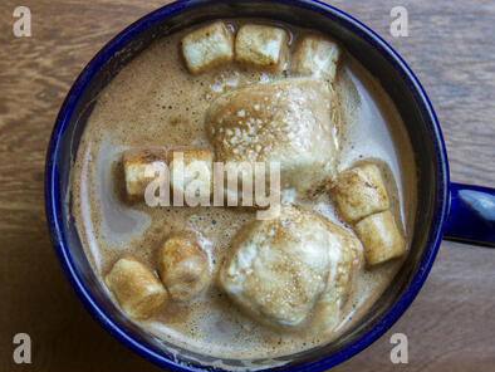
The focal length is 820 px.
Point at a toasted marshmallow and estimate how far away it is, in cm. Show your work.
Position in the image: (289, 267)
Edge pixels: (226, 292), (354, 241)
Size in pixels = √((354 − 226)² + (292 − 241)²) = 138 px
Real size ≈ 3.0 cm
Distance = focal length × real size ÷ size in pixels = 820 × 3.0 ÷ 138 = 17.8 cm
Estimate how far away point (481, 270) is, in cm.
20.7
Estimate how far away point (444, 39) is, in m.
0.206
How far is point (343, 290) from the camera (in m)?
0.181
